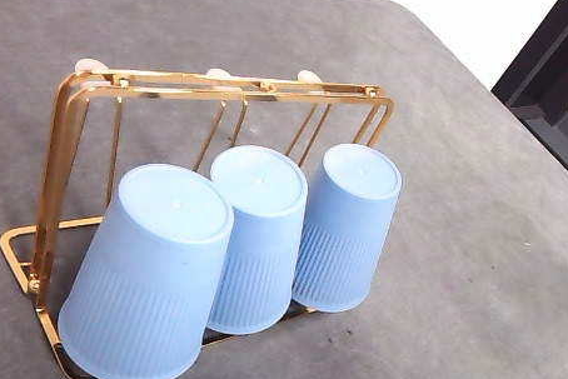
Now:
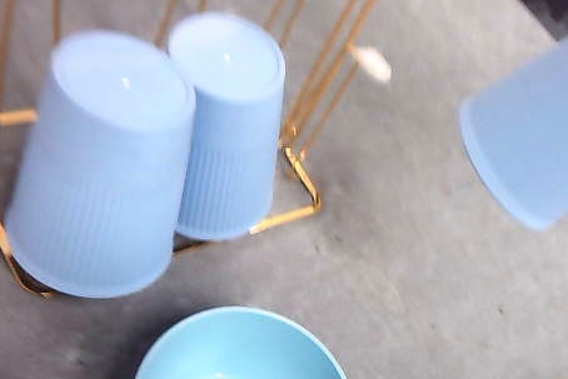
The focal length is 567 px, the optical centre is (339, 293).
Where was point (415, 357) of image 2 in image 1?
out of view
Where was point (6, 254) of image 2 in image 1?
[54, 346]
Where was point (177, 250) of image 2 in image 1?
[205, 343]
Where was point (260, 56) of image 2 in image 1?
[287, 180]
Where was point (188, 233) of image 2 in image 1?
[217, 328]
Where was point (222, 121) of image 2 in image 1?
[253, 234]
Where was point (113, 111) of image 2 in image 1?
[167, 230]
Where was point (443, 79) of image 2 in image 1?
[444, 186]
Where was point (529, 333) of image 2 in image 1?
out of view
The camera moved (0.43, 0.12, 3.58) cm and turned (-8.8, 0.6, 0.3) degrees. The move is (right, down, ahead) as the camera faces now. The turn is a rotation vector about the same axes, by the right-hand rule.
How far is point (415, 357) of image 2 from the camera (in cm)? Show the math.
In image 1: out of view, so can't triangulate
Estimated depth ≈ 43.6 cm
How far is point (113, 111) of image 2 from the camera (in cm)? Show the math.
In image 1: (167, 230)
Lens distortion: small
Corrected for the turn = (167, 230) rotated by (8.8, -0.6, -0.3) degrees = (155, 140)
Shift in x = 155 − 113 = 42 px
Pixels from centre = 155 − 339 = -184 px
Depth = (focal length × move right − pixels from centre × move ahead) ÷ shift = (567 × 0.43 − (-184) × 3.58) ÷ 42 = (243.81 − (-658.72)) ÷ 42 = 902.53 ÷ 42 = 21.5 cm
